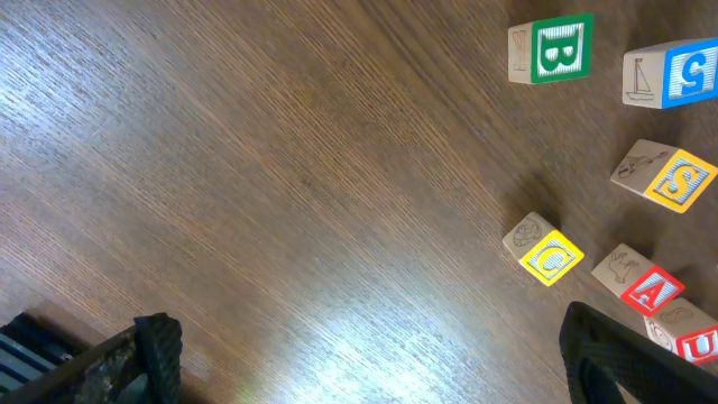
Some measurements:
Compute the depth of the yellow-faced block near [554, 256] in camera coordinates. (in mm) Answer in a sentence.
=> From the lens, the yellow-faced block near [554, 256] is about 223 millimeters away.
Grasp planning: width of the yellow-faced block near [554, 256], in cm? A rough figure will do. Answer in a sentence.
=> Width-wise, the yellow-faced block near [554, 256] comes in at 3 centimeters.
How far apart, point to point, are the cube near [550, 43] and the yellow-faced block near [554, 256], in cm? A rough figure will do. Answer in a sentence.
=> The distance from the cube near [550, 43] to the yellow-faced block near [554, 256] is 12 centimeters.
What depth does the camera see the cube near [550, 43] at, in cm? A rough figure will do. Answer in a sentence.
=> In camera coordinates, the cube near [550, 43] has a depth of 18 centimeters.
